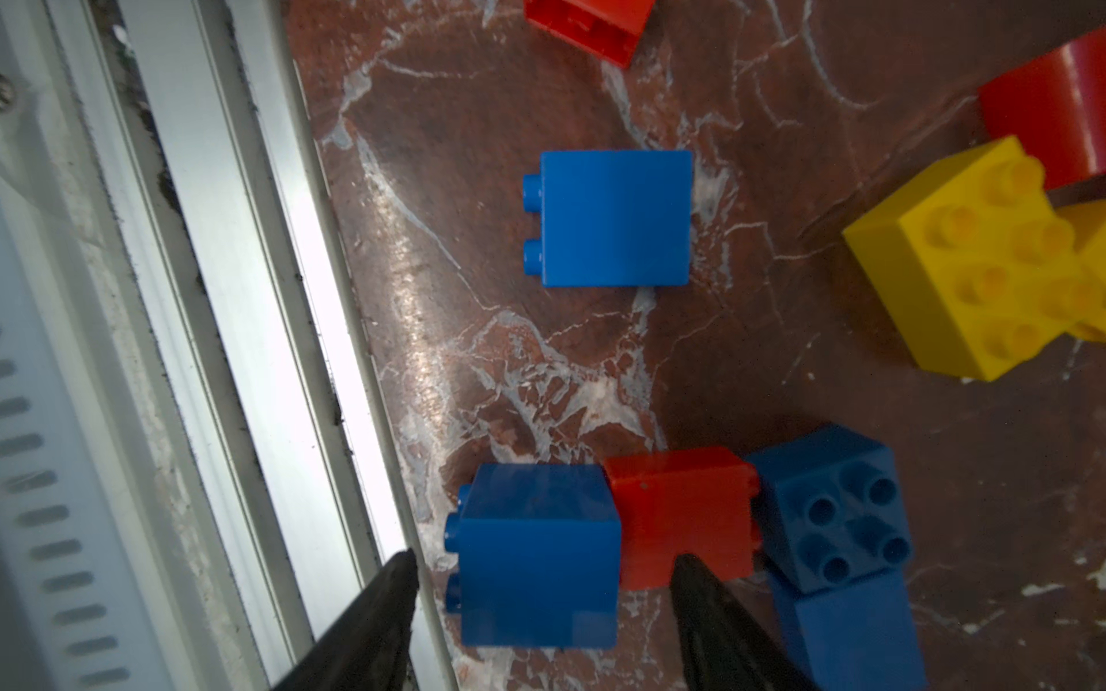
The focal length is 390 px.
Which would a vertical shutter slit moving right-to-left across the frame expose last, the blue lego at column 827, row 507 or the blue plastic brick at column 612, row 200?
The blue plastic brick.
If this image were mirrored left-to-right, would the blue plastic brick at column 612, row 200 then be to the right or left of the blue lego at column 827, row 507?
Right.
